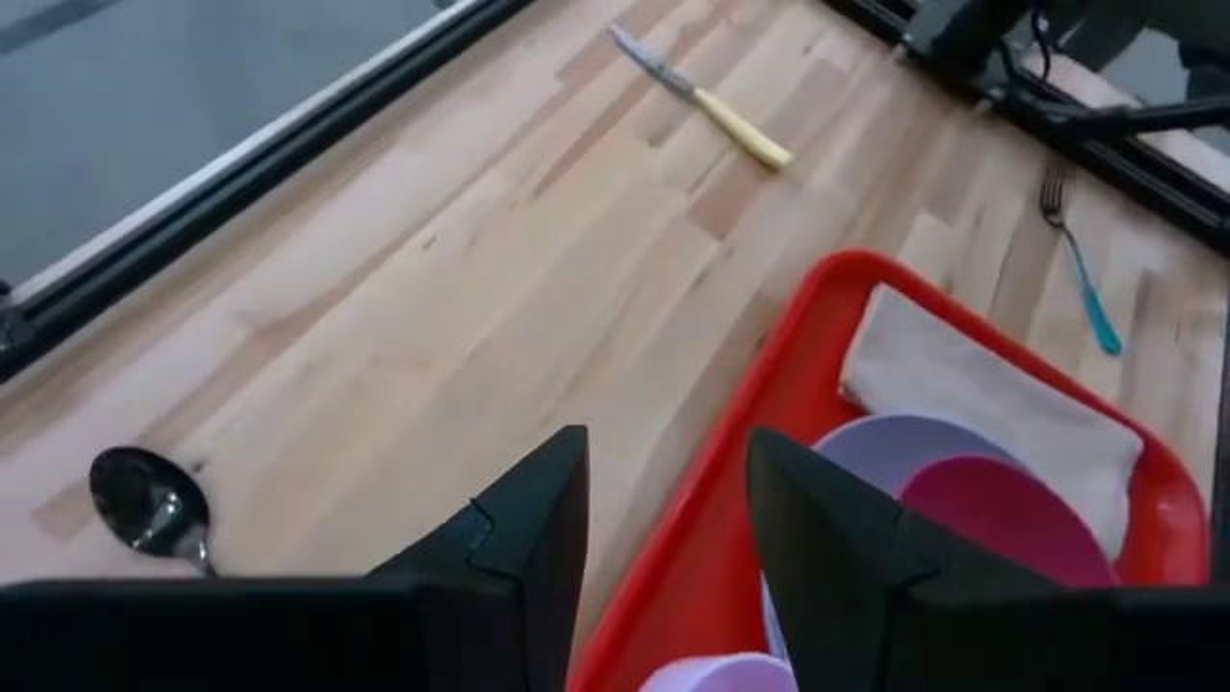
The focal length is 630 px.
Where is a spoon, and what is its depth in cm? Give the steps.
Location: (147, 493)
Edges: (142, 553), (174, 464)
Size in the image = √((174 - 142)² + (553 - 464)²) = 95 px
Real size ≈ 4.6 cm
Depth = focal length × real size / size in the image = 630 × 4.6 / 95 = 30.5 cm
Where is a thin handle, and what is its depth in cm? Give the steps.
Location: (765, 150)
Edges: (693, 95), (786, 164)
Size in the image = √((786 - 693)² + (164 - 95)²) = 116 px
Real size ≈ 10.7 cm
Depth = focal length × real size / size in the image = 630 × 10.7 / 116 = 58.1 cm
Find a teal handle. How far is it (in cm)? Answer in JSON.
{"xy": [1104, 329], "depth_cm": 56.3}
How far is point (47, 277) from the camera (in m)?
0.368
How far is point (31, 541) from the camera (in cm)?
31.6
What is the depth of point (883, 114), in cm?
62.9
